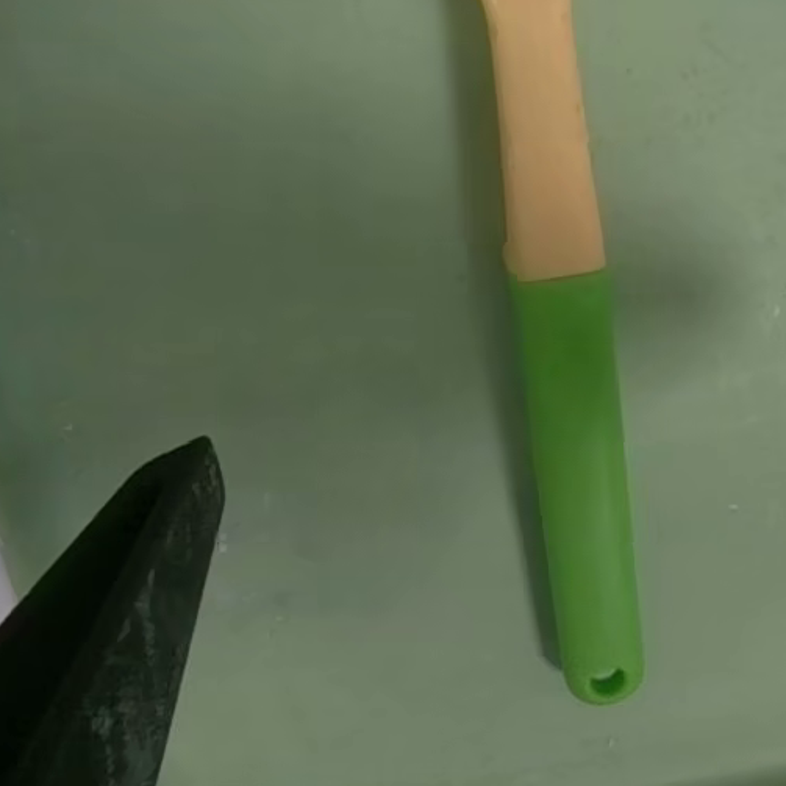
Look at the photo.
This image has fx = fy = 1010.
Query: To bring the green handle to the green tray seen at (x=174, y=127), should the robot move it toward the left or the right side of the image?
A. right
B. left
Result: B
Query: Would the gripper, opening to 0.028 m, be too small for the green handle?
A. Yes
B. No
Result: B
Query: To land on the green tray seen at (x=174, y=127), should the green handle move up or down on screen?
A. down
B. up
Result: B
